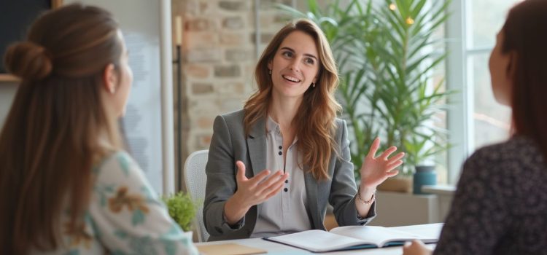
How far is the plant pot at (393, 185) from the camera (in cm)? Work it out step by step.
Endpoints: (377, 186), (412, 188)
Real span ~ 18.8 cm
Span in pixels = sqrt((412 - 377)**2 + (188 - 186)**2) = 35 px
Focal length ~ 760 px
Distance = focal length * real span / span in pixels = 760 * 18.8 / 35 = 408.2 cm
